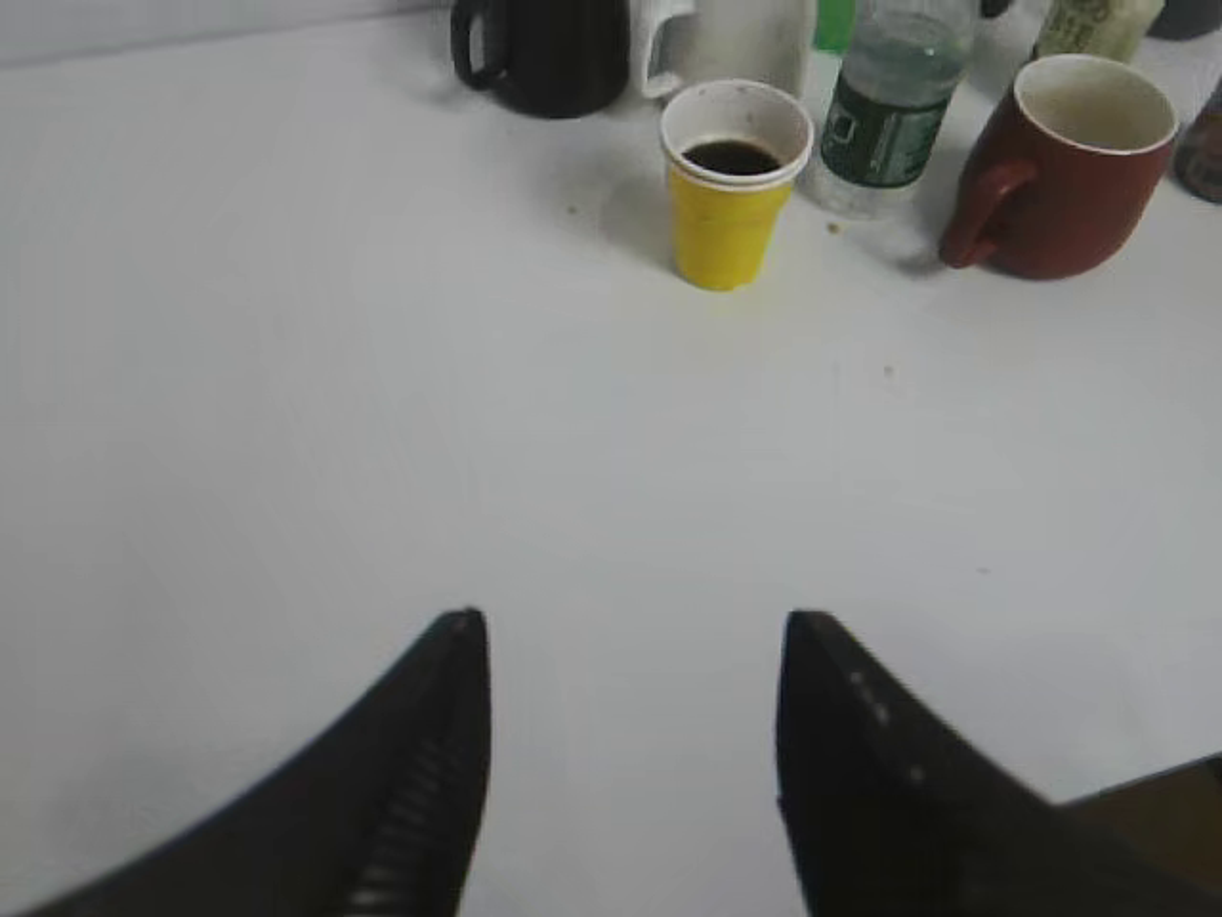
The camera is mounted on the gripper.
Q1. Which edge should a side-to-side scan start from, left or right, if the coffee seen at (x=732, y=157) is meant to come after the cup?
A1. Right

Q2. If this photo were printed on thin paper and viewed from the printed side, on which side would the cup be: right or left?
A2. Right

